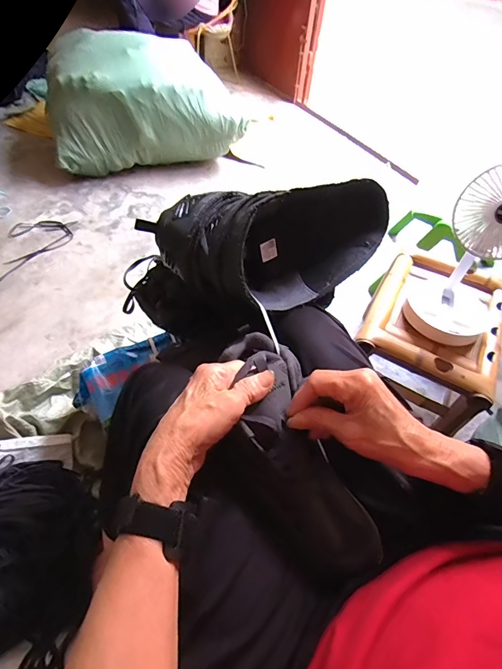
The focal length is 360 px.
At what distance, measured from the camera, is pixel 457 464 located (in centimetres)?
29.1

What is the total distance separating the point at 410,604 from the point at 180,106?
61.64 inches

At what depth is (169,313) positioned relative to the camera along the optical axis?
1.816 feet

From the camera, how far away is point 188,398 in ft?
0.974

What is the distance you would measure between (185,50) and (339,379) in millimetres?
1682

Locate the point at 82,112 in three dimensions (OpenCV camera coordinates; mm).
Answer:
(-610, -805, 1311)

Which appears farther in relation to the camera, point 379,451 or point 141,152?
point 141,152

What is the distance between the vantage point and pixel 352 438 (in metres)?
0.310

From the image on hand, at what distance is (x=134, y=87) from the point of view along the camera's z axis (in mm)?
1303

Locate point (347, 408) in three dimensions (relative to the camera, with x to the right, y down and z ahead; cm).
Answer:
(8.6, 6.6, 32.4)

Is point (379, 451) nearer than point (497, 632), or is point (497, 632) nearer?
point (497, 632)

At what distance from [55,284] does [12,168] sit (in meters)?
0.736

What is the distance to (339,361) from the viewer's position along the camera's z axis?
425 mm

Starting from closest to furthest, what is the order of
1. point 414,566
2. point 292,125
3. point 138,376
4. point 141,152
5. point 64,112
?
point 414,566 → point 138,376 → point 64,112 → point 141,152 → point 292,125

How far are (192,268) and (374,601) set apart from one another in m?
0.404

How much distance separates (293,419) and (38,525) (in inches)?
20.84

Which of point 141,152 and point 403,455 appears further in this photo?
point 141,152

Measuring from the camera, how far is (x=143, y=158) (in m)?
1.491

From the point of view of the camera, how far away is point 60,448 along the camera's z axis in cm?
74.9

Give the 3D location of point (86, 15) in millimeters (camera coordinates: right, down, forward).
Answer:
(-831, -1613, 1832)

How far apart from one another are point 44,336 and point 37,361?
0.270ft

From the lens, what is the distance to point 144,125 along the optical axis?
4.473 feet

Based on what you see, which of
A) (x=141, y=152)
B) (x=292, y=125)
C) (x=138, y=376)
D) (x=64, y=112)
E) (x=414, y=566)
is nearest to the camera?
(x=414, y=566)
